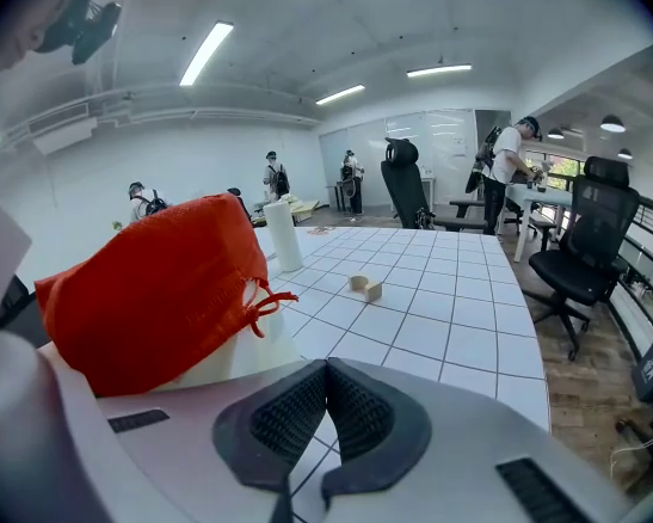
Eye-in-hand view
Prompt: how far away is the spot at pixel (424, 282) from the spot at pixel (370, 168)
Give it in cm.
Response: 528.1 centimetres.

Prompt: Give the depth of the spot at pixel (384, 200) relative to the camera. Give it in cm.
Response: 489.0 centimetres.

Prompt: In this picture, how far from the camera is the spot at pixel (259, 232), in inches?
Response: 38.8 inches.

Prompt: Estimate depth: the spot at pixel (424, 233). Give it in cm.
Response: 54.1 centimetres.

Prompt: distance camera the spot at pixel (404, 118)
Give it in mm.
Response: 3659 millimetres.

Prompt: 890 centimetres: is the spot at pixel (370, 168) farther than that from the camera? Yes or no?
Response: No.

